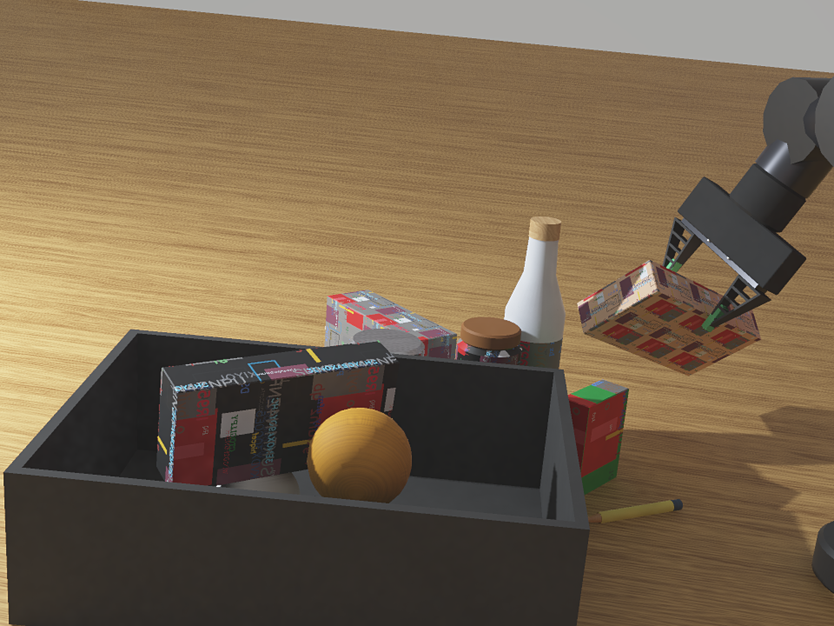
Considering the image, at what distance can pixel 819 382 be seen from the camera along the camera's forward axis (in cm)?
144.5

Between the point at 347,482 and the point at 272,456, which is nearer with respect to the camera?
the point at 347,482

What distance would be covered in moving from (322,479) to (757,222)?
54.1cm

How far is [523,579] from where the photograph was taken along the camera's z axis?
807mm

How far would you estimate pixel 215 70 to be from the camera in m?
3.666

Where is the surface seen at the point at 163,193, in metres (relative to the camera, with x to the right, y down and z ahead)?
(-0.451, -0.213, 2.102)

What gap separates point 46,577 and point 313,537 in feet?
0.634

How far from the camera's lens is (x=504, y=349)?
110.7 centimetres

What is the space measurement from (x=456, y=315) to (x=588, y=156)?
1.299 m

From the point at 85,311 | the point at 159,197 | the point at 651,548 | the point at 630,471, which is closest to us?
the point at 651,548

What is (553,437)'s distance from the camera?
1.012 m

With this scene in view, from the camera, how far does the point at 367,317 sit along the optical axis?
1.266 m

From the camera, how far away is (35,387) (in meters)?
1.245

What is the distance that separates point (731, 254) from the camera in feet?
3.850

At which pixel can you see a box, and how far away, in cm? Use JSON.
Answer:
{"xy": [263, 409], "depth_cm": 90.7}

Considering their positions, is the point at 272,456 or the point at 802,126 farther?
the point at 802,126

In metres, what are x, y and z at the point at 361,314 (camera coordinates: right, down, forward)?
(-0.059, 0.001, 1.273)

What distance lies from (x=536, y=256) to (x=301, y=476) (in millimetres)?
308
